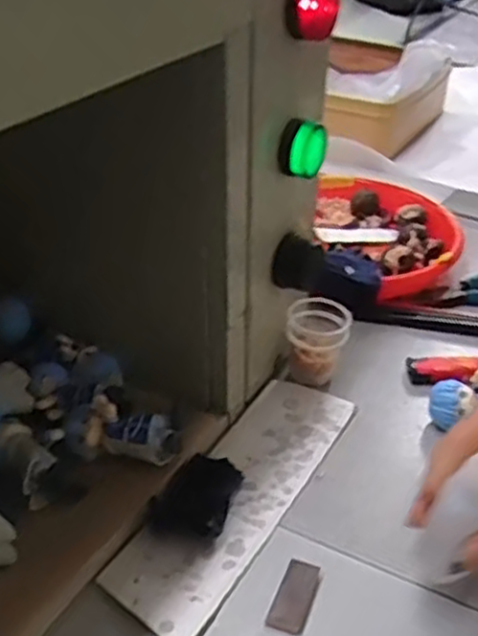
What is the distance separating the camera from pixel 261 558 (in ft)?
1.136

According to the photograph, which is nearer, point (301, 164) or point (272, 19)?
point (272, 19)

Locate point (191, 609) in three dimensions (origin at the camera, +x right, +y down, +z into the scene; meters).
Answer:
(-0.021, 0.128, 0.317)

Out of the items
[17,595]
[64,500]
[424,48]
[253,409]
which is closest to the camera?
[17,595]

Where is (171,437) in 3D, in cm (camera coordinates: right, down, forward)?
(-3.4, 6.0, 37.1)

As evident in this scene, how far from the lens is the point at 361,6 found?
137.7cm

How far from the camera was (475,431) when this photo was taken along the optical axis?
0.979 feet

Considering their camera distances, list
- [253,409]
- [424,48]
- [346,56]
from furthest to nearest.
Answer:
[346,56] → [424,48] → [253,409]

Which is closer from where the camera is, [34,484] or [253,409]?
[34,484]

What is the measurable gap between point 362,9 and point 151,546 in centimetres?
125.8

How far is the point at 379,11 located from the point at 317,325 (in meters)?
1.062

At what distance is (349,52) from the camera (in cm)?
95.8

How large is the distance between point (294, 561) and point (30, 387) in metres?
0.170

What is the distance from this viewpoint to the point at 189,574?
1.101 feet

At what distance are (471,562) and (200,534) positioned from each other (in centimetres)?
12.7

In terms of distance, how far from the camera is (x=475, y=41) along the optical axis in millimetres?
1275

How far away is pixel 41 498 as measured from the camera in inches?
13.97

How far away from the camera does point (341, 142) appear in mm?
718

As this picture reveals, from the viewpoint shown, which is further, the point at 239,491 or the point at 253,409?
the point at 253,409

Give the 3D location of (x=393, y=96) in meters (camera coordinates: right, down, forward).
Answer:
(0.152, -0.217, 0.750)

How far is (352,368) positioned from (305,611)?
182 millimetres

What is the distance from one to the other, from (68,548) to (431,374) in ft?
0.797

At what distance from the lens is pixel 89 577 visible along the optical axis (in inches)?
13.04
